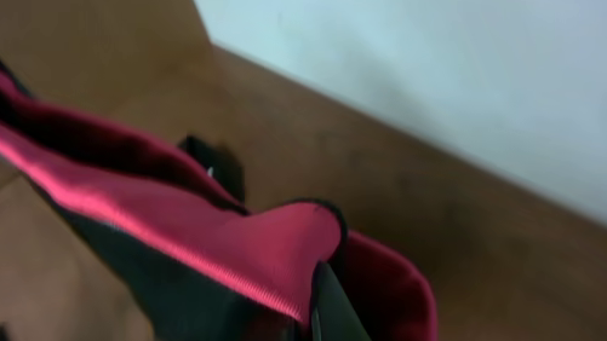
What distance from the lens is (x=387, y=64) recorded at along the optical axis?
68.0 centimetres

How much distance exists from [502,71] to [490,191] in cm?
20.8

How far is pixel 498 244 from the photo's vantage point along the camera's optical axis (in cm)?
59.1

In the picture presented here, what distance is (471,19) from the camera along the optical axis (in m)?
0.51

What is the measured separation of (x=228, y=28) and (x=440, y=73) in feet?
1.98

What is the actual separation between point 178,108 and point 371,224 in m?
0.57

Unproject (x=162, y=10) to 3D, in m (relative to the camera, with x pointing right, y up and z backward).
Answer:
(-0.363, 0.415, -0.987)

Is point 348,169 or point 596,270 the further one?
point 348,169

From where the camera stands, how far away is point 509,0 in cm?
45.8

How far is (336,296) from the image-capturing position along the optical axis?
0.08m

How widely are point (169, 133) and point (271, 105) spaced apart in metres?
0.25

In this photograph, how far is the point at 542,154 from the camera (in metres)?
0.58

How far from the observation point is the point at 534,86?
513mm

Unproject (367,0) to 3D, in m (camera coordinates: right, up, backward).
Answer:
(0.102, 0.270, -0.609)

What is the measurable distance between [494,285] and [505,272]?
0.03m

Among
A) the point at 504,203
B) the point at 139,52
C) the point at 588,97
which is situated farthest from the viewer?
the point at 139,52

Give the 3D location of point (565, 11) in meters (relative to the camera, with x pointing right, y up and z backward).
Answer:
(0.288, 0.175, -0.423)

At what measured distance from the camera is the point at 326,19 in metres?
0.71

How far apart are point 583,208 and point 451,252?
0.691 feet

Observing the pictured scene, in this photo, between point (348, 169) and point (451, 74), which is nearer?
point (451, 74)

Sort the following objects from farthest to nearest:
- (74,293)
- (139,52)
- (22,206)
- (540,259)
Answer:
(139,52)
(22,206)
(74,293)
(540,259)

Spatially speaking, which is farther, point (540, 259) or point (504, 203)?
point (504, 203)

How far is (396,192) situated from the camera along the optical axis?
0.68 meters
